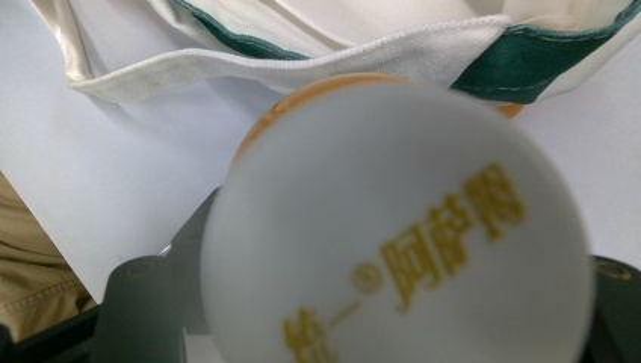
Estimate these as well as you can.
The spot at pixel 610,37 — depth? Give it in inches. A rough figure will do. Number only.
4
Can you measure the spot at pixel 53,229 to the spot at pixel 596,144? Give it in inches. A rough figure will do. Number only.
15
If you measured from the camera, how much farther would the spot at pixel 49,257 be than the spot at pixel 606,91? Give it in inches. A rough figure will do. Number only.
6
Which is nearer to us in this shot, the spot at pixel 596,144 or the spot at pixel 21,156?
spot at pixel 596,144
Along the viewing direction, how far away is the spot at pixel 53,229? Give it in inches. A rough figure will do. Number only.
9
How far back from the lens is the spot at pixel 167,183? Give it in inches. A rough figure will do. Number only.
9
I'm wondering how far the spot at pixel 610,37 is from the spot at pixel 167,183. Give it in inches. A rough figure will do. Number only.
9
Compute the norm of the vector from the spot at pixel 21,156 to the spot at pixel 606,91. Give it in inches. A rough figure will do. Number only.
16
